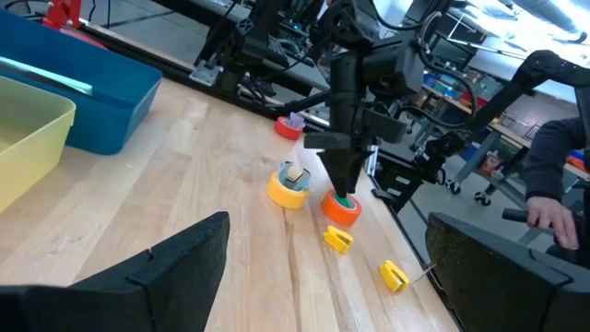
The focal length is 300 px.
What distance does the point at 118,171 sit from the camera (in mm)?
341

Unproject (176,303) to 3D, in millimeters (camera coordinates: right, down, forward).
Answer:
(-29, 32, 71)

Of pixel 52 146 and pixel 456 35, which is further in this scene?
pixel 456 35

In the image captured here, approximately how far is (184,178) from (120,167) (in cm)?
7.4

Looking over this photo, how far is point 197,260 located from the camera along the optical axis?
8.0 centimetres

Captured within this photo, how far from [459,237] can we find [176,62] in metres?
0.77

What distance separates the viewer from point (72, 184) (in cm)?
29.7

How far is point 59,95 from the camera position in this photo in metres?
0.29

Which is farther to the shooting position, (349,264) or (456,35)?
(456,35)

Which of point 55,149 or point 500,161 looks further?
point 500,161

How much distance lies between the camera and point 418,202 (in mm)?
2996

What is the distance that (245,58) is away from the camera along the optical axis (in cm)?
65.4

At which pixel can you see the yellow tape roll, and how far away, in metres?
(288, 185), 0.439 metres

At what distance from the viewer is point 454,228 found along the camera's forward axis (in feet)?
0.29

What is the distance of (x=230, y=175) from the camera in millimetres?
440

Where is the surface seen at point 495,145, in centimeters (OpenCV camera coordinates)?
(237.1, -28.8, 354.3)

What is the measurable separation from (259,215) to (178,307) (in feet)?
1.05

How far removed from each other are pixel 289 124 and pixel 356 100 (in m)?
0.27
